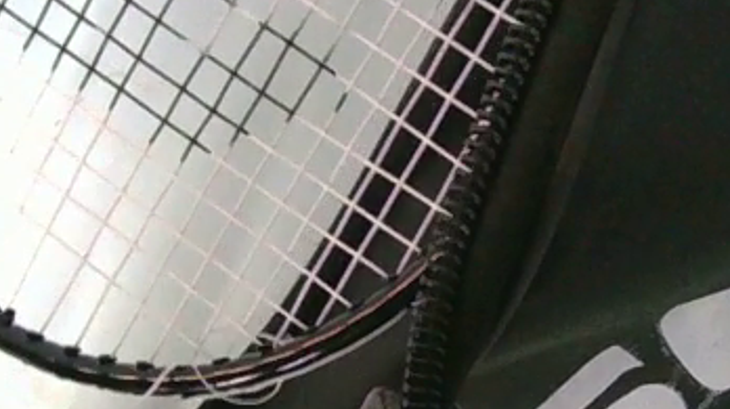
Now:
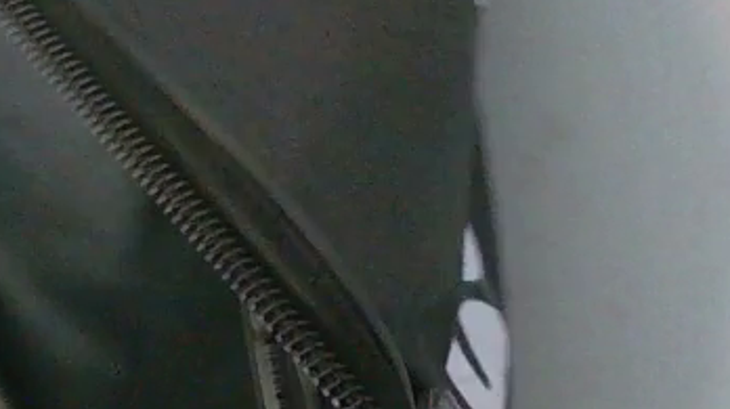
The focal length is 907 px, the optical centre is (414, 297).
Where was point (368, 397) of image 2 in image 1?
moved
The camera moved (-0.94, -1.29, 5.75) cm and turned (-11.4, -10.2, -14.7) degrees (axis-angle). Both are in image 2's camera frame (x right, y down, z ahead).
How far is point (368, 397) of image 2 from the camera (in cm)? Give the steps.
In image 1: it moved, so can't triangulate
Depth ≈ 10.2 cm
